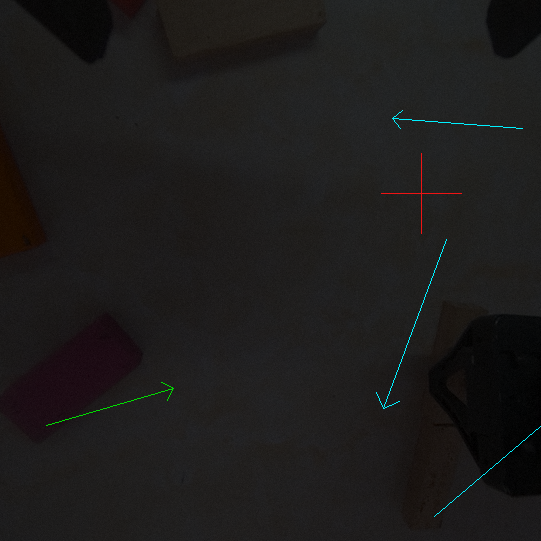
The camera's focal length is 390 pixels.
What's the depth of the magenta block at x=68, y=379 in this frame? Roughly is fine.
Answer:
19cm from the camera.
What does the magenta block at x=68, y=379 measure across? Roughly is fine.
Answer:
Something like 3cm.
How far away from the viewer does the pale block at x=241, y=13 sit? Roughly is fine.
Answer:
About 18cm.
